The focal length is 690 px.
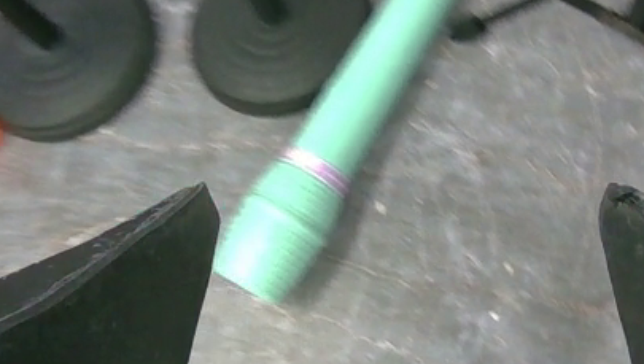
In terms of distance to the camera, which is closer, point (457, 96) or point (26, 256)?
point (457, 96)

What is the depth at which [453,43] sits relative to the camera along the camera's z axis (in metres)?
0.380

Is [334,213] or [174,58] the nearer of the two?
[334,213]

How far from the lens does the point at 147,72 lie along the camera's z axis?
1.363 ft

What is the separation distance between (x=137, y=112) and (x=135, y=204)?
0.056 meters

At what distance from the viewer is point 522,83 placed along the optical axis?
36.3 centimetres

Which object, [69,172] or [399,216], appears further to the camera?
[69,172]

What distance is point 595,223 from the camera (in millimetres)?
332

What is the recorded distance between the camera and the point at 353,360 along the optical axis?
341 millimetres

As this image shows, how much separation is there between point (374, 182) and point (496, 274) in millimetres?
80

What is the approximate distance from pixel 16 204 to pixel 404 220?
22.0cm

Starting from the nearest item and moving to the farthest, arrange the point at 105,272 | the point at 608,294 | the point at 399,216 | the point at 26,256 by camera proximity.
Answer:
the point at 105,272 → the point at 608,294 → the point at 399,216 → the point at 26,256

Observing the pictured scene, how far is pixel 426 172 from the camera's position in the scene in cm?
36.1

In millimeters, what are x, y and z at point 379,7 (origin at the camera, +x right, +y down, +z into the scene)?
(34, -103, 398)

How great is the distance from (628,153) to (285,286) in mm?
185

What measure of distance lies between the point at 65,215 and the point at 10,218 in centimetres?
3.3

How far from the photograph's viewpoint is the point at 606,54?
14.04 inches

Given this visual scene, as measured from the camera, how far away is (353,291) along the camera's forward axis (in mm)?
351

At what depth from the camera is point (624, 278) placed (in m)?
0.130

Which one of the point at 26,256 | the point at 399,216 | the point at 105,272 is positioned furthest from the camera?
the point at 26,256

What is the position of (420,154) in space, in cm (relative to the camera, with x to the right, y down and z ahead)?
(5.3, -1.5, 36.4)

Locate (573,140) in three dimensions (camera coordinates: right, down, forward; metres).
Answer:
(0.132, -0.021, 0.347)

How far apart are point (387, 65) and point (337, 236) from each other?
0.092 m
